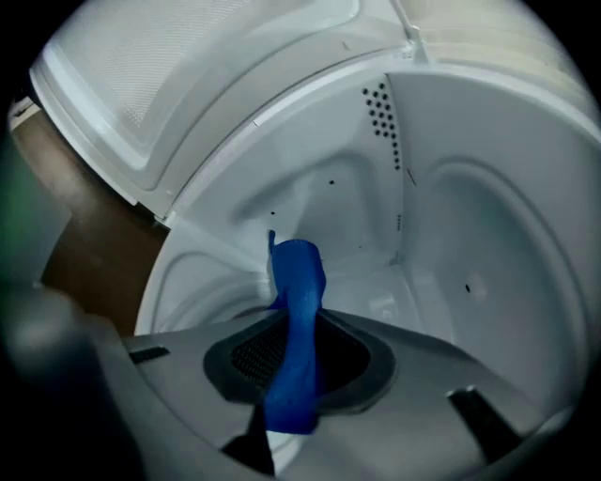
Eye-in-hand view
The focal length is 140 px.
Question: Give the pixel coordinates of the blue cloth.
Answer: [299, 268]

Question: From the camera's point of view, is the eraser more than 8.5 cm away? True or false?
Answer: I can't tell, because I don't see any eraser.

